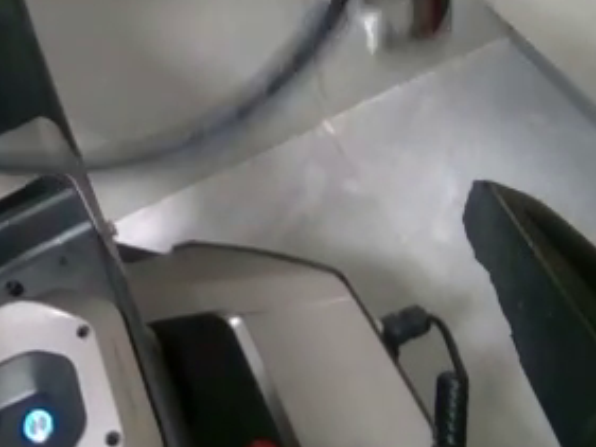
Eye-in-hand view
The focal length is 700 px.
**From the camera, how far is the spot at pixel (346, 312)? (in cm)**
Close to 58.7 centimeters.

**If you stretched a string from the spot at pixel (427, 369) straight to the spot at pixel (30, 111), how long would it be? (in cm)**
~52.4 centimeters

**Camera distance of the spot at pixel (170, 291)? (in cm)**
Close to 61.8 centimeters.

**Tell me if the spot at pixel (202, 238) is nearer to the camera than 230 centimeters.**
yes

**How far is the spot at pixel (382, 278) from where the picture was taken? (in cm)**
85.2 centimeters or so.

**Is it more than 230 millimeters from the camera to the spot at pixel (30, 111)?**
yes

